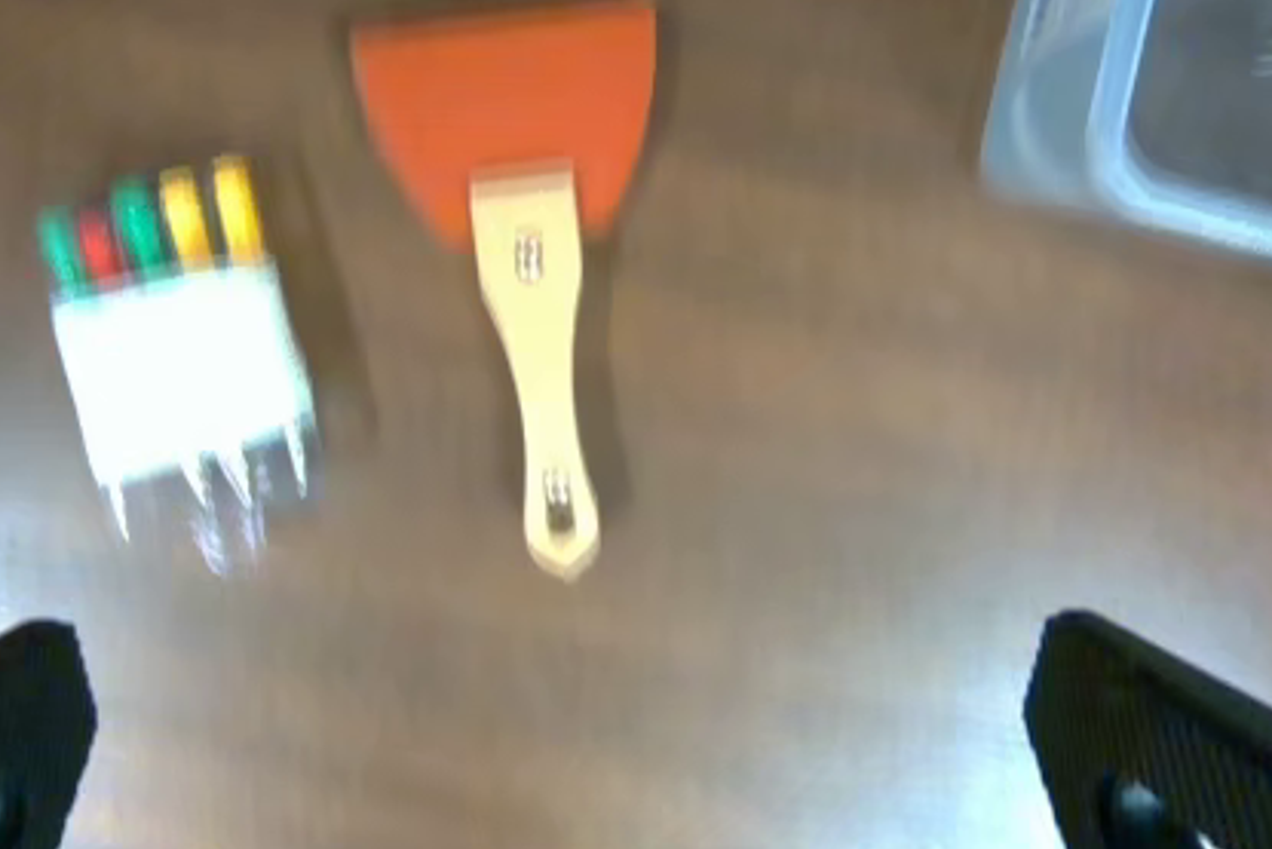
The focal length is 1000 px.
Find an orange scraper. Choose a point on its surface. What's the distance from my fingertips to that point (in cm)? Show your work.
Where the fingertips would meet: pixel (558, 670), depth ≈ 9.5 cm
Orange scraper: pixel (507, 96), depth ≈ 32.1 cm
Forward = object depth − fingertip depth = 32.1 − 9.5 = 22.6 cm
Right of the fingertips ≈ -1.9 cm
Down from the fingertips ≈ -10.5 cm
Distance = √(forward² + right² + down²) = √(22.6² + (-1.9)² + (-10.5)²) = 25.0 cm
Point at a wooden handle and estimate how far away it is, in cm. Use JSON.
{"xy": [519, 206], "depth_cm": 32.1}
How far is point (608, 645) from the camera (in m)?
0.350
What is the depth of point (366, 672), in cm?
34.9
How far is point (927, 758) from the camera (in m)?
0.354
